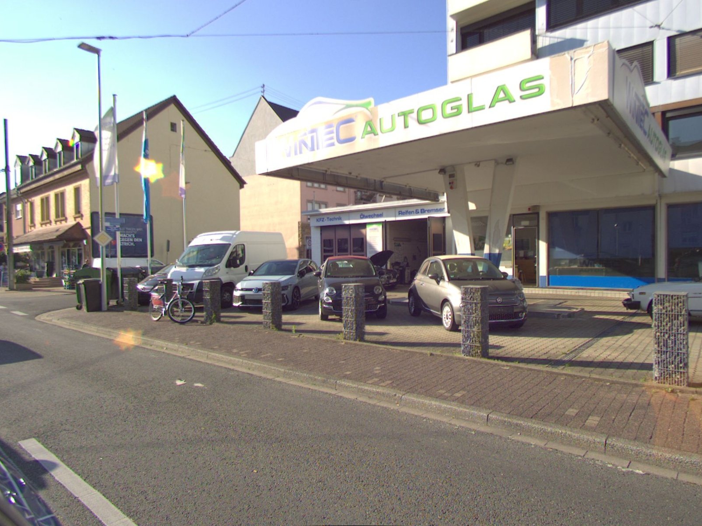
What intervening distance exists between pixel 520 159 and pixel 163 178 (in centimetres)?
2681

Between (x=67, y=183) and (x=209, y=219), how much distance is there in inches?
370

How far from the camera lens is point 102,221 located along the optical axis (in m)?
28.0

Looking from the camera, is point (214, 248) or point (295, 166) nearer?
point (295, 166)

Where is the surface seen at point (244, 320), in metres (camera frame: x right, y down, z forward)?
(-2.68, 1.41, 11.10)

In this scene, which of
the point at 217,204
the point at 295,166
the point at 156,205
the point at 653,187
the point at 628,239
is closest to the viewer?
the point at 295,166

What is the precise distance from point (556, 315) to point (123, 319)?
450 inches

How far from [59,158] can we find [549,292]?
33230mm

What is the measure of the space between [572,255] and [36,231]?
38.3m

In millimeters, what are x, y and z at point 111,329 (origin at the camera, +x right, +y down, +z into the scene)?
(-5611, 1523, 10356)

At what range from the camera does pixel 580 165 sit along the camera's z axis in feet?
41.4

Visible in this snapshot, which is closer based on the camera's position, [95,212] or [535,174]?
[535,174]

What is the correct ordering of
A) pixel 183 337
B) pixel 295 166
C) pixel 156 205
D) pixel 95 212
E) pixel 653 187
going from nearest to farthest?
pixel 183 337, pixel 295 166, pixel 653 187, pixel 95 212, pixel 156 205

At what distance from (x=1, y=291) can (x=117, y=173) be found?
19014 millimetres

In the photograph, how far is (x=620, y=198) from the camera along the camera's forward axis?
48.0 feet

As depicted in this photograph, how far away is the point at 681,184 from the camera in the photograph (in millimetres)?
13105

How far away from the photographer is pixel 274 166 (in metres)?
10.7

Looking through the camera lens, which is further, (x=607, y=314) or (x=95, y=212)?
(x=95, y=212)

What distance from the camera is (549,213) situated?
1648 centimetres

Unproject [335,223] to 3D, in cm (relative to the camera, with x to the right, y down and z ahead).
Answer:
(-85, -211, 2398)

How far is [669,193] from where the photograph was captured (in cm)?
1350

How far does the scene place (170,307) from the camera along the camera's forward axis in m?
10.9

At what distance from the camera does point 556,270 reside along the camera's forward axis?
1650 centimetres
